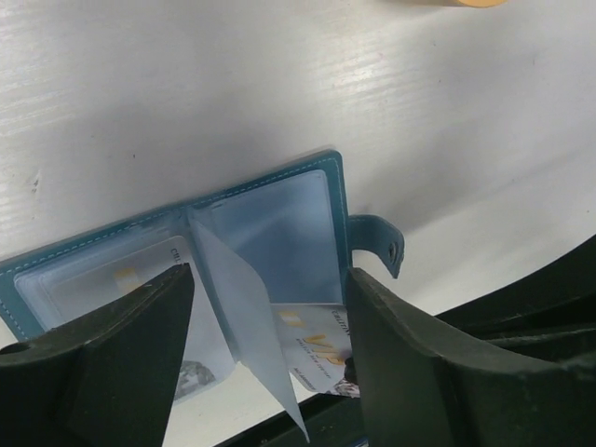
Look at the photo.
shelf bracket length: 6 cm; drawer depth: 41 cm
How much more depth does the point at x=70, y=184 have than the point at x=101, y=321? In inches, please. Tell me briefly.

Close to 2.4 inches.

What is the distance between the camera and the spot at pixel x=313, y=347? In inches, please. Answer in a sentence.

I'd say 7.0 inches.

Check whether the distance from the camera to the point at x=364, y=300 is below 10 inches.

yes

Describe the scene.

A dark two-fingered gripper is over an open folding holder with stitched edges and a strap, lying on a pale surface. Cards sit in its clear pockets, and one is partly out between the fingers. Part of a yellowish object shows at the top edge.

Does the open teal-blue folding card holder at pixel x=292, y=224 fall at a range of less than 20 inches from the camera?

yes

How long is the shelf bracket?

The shelf bracket is 6 cm long.

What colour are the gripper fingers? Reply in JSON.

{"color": "black"}

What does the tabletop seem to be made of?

It seems to be made of wood with a pale finish.

